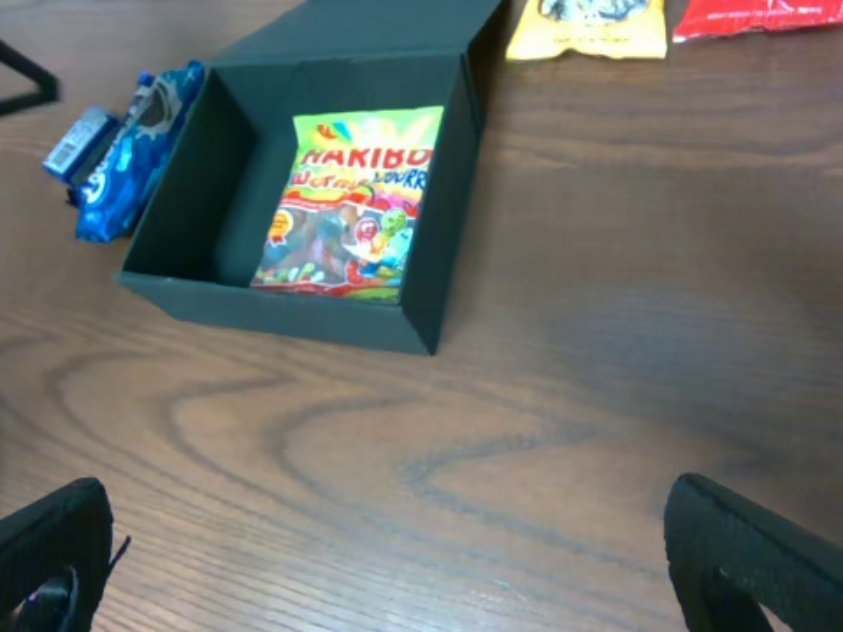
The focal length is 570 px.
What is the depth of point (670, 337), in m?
0.330
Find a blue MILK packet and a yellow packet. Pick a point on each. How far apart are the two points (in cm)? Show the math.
Blue MILK packet: pixel (113, 195), depth ≈ 46.8 cm
Yellow packet: pixel (613, 28), depth ≈ 41.0 cm
Gap across the image ≈ 40.4 cm
Depth gap = 46.8 − 41.0 = 5.8 cm
Distance = √(gap across the image² + depth gap²) = √(40.4² + 5.8²) = 40.8 cm
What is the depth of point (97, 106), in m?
0.585
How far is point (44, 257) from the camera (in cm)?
51.4
